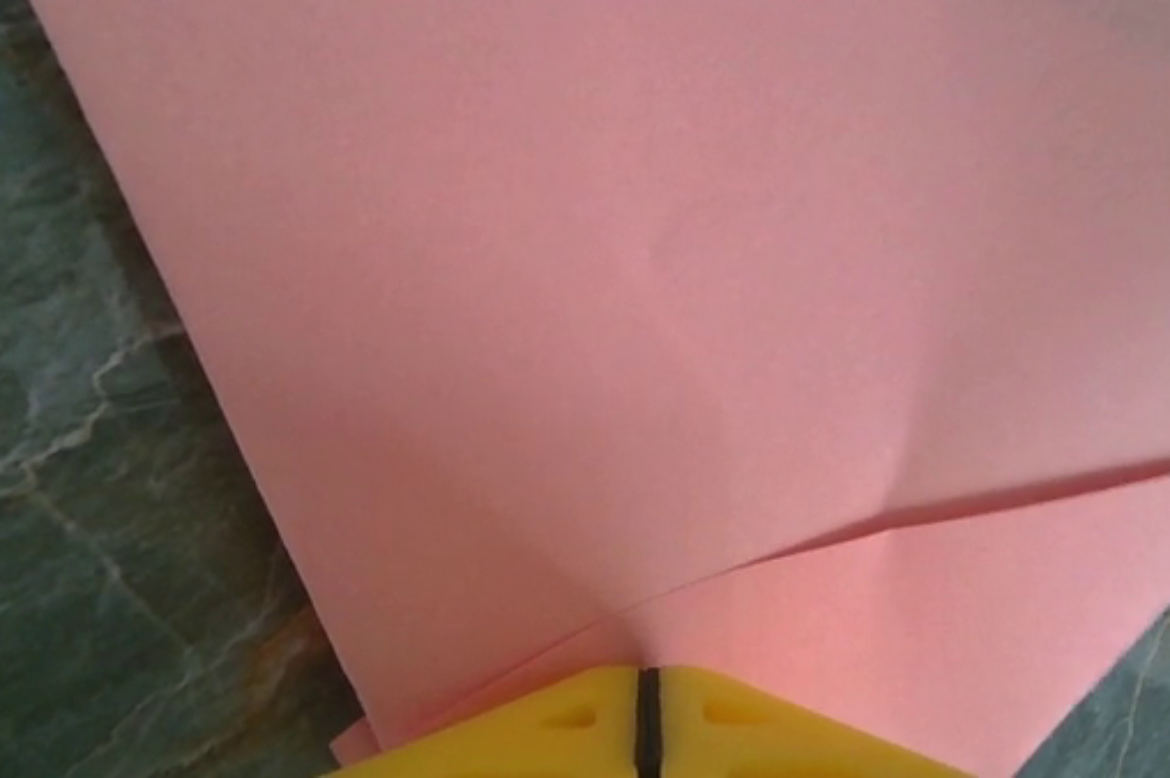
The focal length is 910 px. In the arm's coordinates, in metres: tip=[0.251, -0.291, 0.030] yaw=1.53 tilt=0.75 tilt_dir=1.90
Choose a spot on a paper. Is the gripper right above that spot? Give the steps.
Paper: pixel (650, 210)
Going straight down, the gripper lands at: (563, 657)
Offset right in the image ≈ 0.013 m
Offset up in the image ≈ 0.051 m
Image right, in the arm's axes = (cos(yaw), sin(yaw)) = (cos(1.53), sin(1.53)) = (0.041, 0.999)
Image up, in the arm's axes = (-sin(yaw), cos(yaw)) = (-0.999, 0.041)
Move = offset right * image right + offset up * image up = 0.013 * (0.041, 0.999) + 0.051 * (-0.999, 0.041) = (-0.050, 0.015) m
Goal = tip + move = (0.251, -0.291) + (-0.050, 0.015) = (0.201, -0.276) m
Length of the move = sqrt((-0.050)^2 + 0.015^2) = 0.052 m
Lined up (within 0.02 m)? 0.052 >= 0.02, so no
